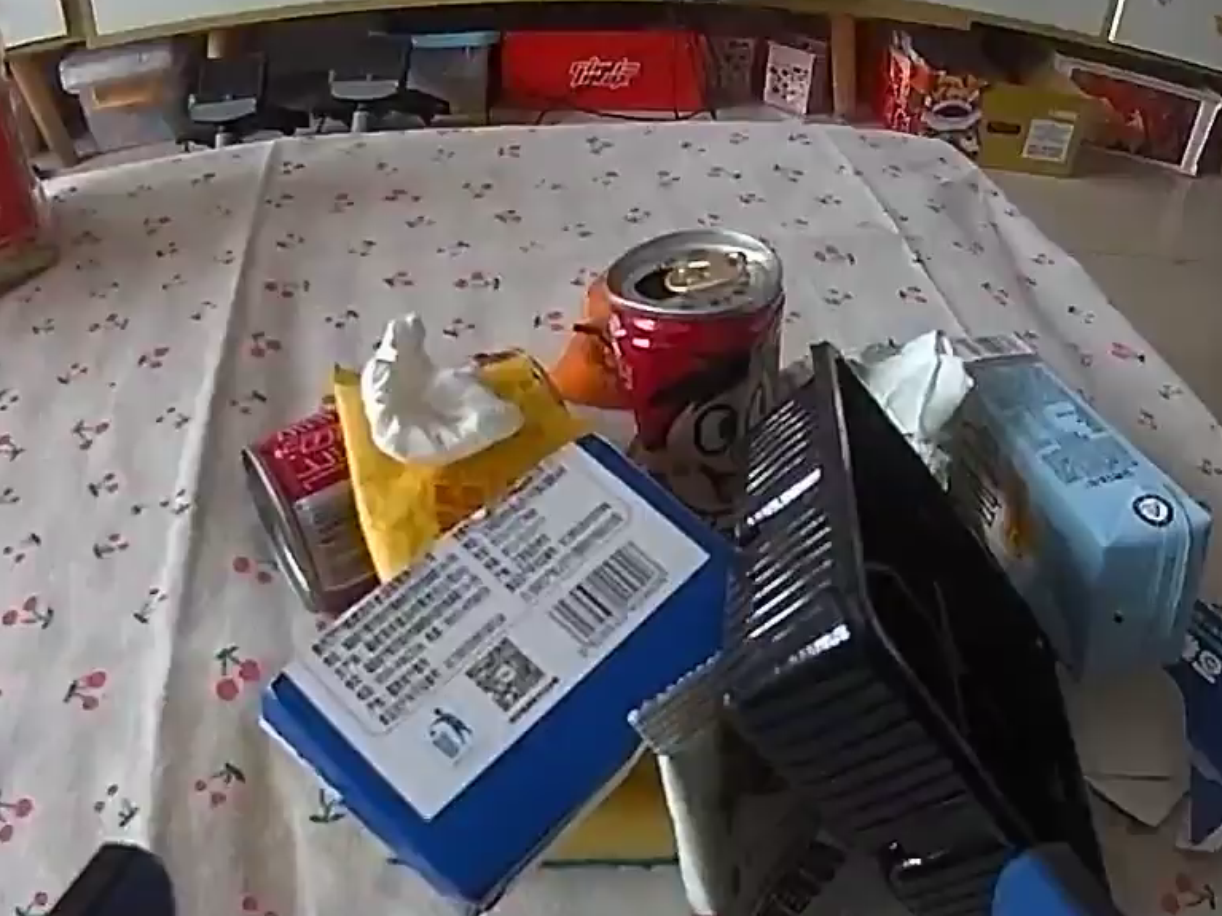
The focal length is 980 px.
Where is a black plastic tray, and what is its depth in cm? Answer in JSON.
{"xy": [891, 674], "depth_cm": 14.1}
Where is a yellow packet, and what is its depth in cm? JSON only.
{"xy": [403, 502], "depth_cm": 22.5}
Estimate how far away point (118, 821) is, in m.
0.223
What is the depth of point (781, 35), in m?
1.192
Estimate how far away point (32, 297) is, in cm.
37.3
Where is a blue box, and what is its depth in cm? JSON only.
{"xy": [466, 703], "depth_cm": 17.6}
